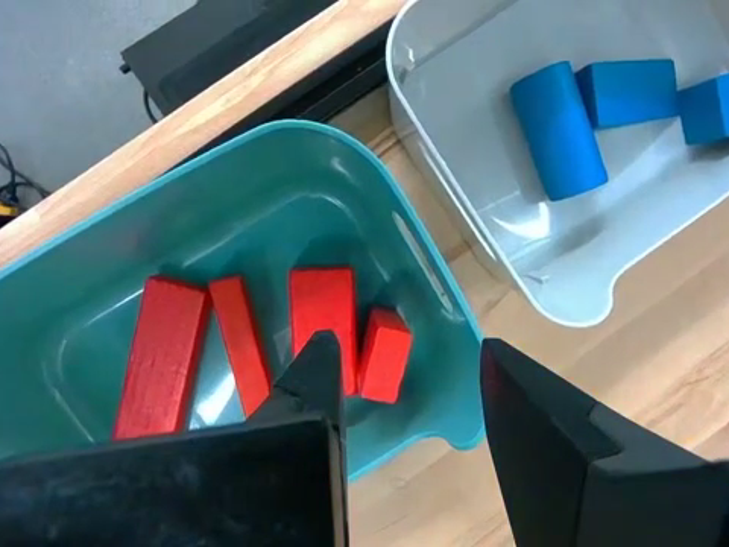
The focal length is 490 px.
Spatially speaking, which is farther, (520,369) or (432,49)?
(432,49)

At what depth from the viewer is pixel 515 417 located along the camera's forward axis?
0.080 meters

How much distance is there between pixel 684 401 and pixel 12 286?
1.093ft

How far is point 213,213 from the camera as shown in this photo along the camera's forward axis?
0.234 meters

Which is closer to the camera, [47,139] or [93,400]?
[93,400]

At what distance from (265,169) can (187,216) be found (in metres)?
0.041

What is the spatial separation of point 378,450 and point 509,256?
12.0 cm

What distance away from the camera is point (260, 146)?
0.184m

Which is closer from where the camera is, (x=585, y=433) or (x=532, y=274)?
(x=585, y=433)

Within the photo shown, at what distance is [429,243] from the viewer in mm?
180

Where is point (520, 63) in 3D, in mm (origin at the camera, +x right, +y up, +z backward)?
(80, 108, -246)

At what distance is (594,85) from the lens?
0.225 metres

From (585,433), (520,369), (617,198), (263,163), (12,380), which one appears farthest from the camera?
(617,198)

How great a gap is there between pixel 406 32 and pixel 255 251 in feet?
0.413

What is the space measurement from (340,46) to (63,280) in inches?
6.42

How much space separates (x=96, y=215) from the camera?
0.176 m

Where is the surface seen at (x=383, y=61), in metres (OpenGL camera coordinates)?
(0.009, 0.098, -0.227)

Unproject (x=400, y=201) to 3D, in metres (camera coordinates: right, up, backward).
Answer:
(0.013, 0.026, -0.177)

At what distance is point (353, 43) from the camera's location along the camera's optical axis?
0.228 metres

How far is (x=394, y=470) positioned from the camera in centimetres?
27.1

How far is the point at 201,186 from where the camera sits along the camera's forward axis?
19.4 centimetres

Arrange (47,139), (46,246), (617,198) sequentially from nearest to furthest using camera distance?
(46,246) < (617,198) < (47,139)

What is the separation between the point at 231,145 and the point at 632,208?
8.00 inches
